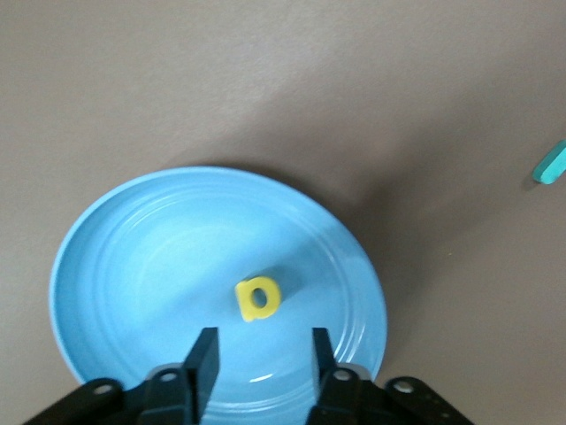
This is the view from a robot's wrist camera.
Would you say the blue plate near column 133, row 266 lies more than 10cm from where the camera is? Yes.
